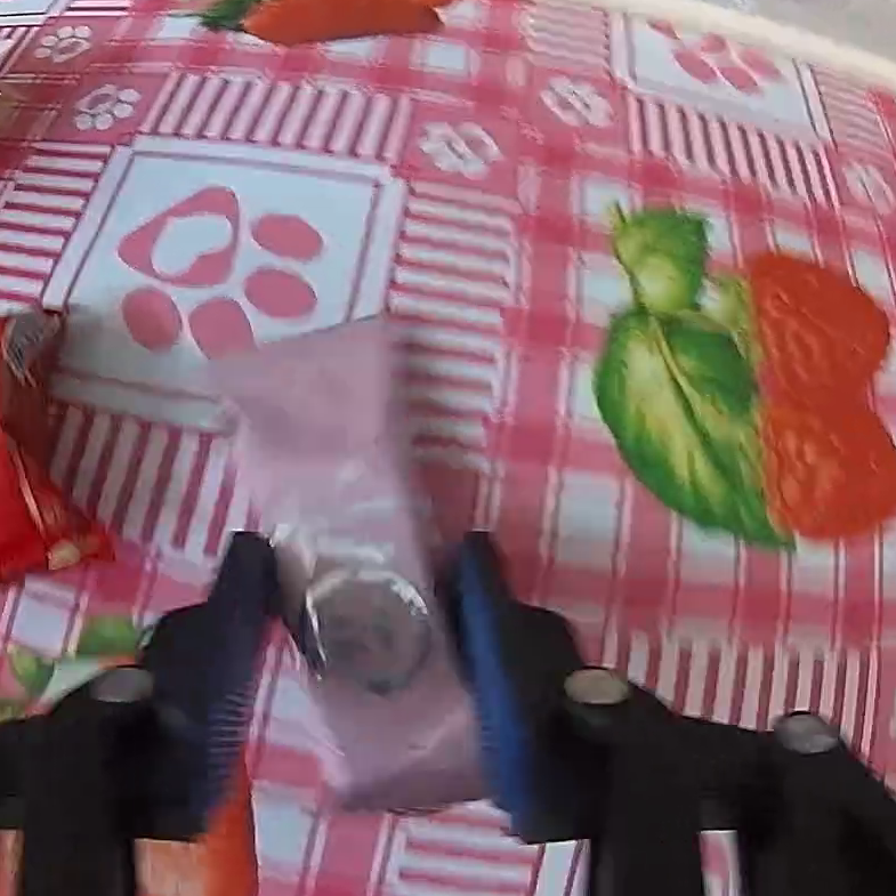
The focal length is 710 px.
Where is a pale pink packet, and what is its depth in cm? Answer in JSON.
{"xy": [319, 440], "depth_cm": 12.4}
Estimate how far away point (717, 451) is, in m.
0.135
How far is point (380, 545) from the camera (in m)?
0.112
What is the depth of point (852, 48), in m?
0.181
